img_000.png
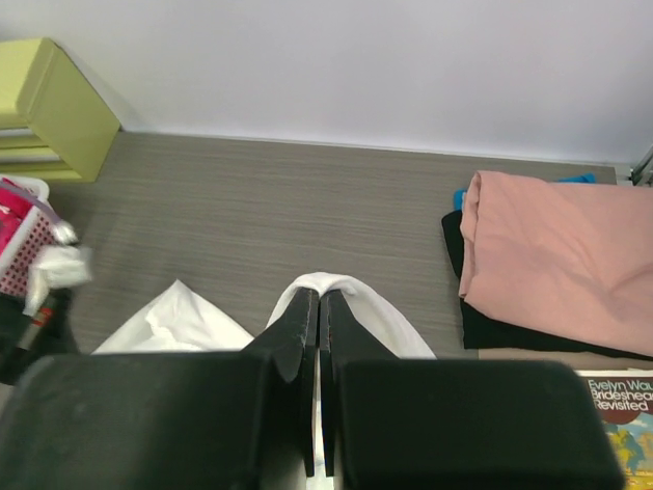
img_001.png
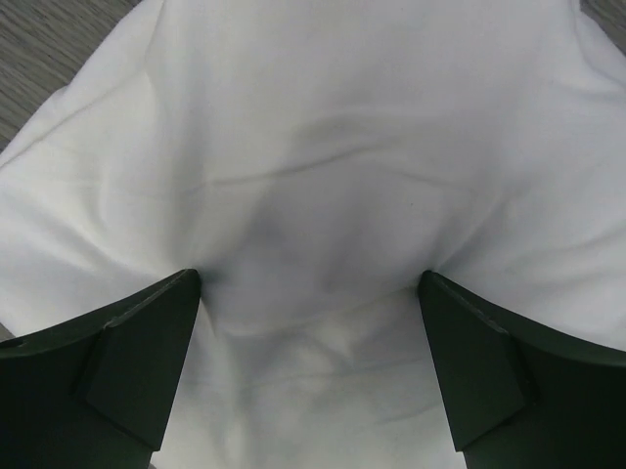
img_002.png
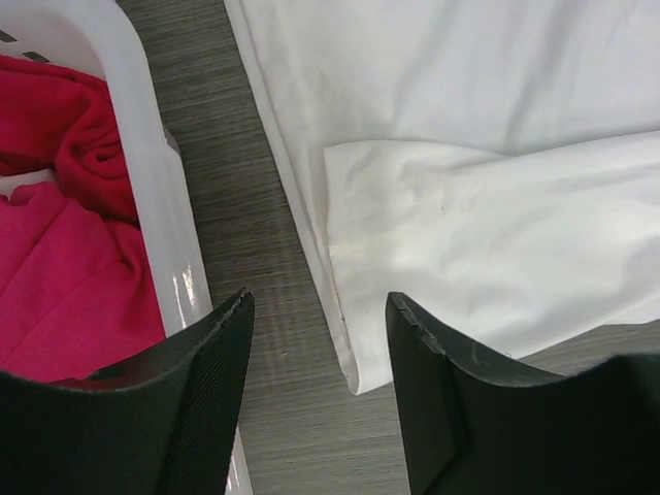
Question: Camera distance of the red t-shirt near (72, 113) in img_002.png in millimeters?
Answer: 155 millimetres

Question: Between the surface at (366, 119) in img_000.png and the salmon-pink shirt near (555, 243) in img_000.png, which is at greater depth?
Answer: the surface at (366, 119) in img_000.png

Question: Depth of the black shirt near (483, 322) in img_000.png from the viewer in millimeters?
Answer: 484 millimetres

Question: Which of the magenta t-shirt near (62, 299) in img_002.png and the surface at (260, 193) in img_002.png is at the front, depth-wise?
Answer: the magenta t-shirt near (62, 299) in img_002.png

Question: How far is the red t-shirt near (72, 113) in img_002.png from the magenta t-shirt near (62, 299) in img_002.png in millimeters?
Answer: 72 millimetres

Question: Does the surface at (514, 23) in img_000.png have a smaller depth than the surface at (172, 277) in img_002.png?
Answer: no

